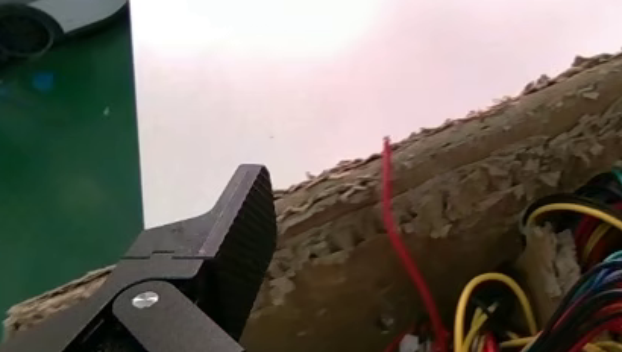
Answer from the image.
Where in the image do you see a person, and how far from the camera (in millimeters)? No person in this image.
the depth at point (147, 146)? 659 millimetres.
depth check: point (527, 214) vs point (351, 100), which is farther Point (351, 100).
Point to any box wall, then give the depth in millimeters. (466, 182), 195 millimetres
